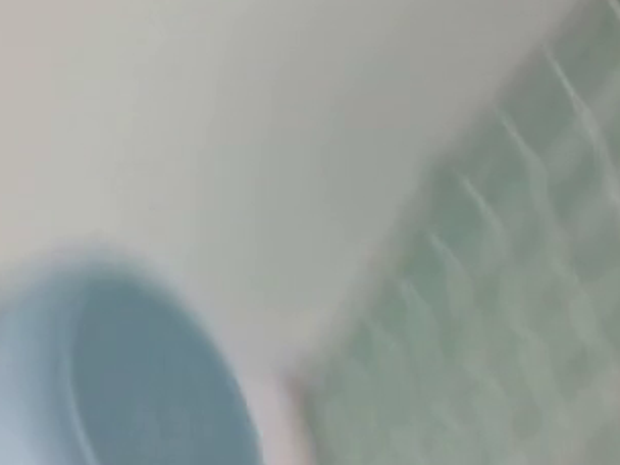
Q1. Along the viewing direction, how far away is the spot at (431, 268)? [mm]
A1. 667 millimeters

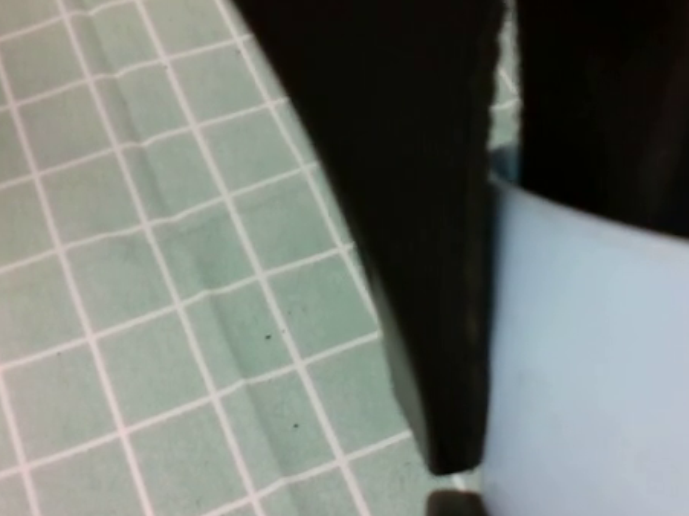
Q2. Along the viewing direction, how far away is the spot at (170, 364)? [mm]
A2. 375 millimeters

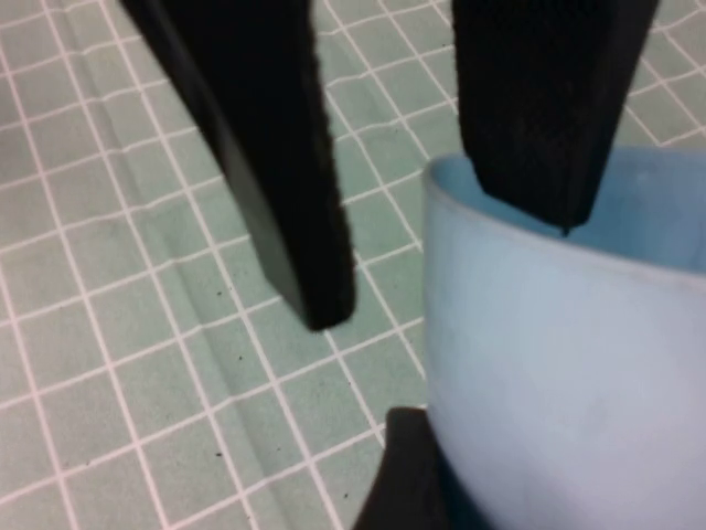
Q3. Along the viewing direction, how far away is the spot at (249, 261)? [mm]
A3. 384 millimeters

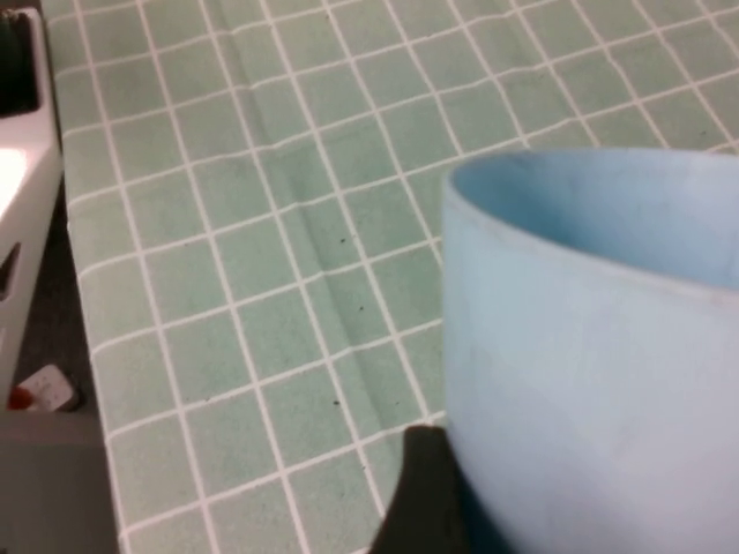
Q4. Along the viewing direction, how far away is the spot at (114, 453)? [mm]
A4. 334 millimeters

